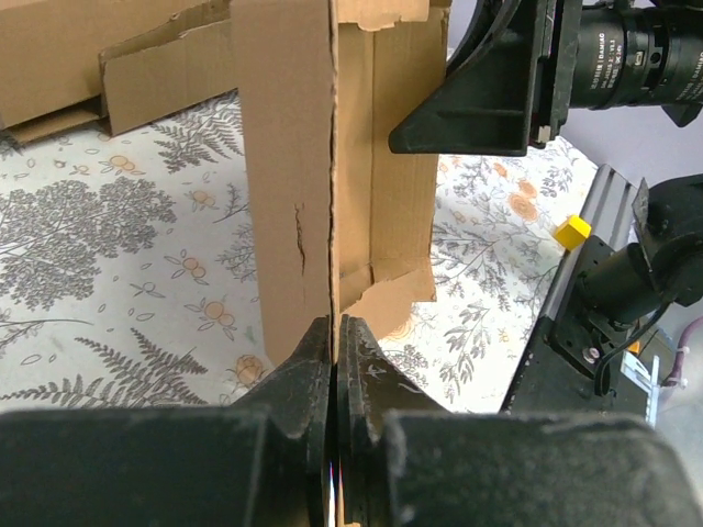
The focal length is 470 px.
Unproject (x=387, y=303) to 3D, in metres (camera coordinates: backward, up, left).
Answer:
(-0.333, -0.028, -0.025)

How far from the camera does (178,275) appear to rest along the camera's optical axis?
0.301 m

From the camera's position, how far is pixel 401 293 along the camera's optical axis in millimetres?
342

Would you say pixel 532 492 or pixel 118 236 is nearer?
pixel 532 492

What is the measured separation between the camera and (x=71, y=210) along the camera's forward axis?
0.967 ft

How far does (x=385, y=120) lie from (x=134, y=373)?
20.4cm

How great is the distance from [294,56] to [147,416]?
125 mm

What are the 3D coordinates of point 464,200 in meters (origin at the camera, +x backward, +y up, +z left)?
(-0.488, 0.065, -0.116)

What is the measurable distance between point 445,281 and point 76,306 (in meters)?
0.275

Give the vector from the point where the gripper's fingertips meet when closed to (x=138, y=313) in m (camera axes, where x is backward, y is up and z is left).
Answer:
(-0.127, -0.009, 0.122)

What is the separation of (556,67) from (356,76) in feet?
0.351

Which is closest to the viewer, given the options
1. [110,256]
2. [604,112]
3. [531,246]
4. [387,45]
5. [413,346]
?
[387,45]

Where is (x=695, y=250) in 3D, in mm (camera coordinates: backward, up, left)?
(-364, 10, -267)

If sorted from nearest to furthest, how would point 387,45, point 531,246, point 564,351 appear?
1. point 387,45
2. point 564,351
3. point 531,246

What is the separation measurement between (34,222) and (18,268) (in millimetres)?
33

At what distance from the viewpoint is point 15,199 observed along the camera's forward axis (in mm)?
283

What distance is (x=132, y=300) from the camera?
0.279 m

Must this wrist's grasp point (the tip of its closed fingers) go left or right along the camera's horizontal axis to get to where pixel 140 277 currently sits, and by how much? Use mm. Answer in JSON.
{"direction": "left", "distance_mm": 127}

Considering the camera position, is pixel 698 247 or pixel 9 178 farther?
pixel 698 247

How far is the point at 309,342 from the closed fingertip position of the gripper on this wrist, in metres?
0.036

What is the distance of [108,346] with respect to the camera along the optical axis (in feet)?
0.846

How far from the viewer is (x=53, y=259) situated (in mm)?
272

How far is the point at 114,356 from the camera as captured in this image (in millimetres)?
256

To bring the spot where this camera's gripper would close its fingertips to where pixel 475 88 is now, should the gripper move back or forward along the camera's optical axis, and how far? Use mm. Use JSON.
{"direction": "forward", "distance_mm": 112}

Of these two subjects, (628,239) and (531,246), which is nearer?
(531,246)

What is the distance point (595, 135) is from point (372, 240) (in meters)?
0.526

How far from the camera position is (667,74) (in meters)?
0.263
